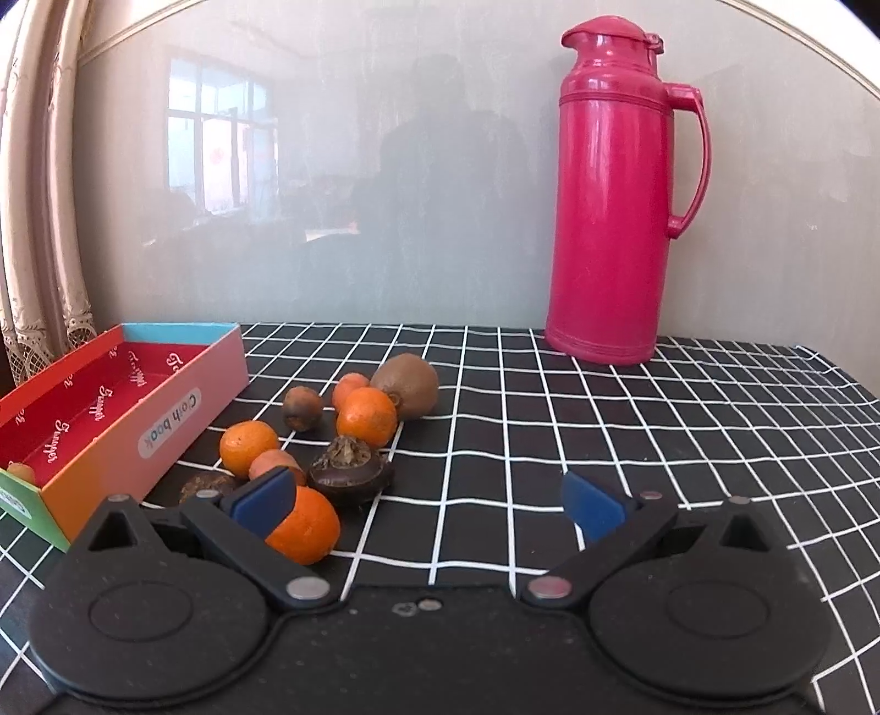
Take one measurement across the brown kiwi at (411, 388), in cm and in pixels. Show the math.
True span: about 5.0 cm
Edge pixels: (386, 360), (431, 411)
Apparent span = sqrt((431 - 386)^2 + (411 - 360)^2) = 68 px
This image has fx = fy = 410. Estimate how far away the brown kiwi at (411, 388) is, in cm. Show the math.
Depth = focal length * true span / apparent span = 410 * 5.0 / 68 = 30.1 cm
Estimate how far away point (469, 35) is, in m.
0.374
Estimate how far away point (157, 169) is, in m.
0.477
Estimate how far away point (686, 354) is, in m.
0.424
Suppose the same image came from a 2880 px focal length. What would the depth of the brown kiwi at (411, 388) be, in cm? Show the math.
Depth = focal length * true span / apparent span = 2880 * 5.0 / 68 = 211.8 cm
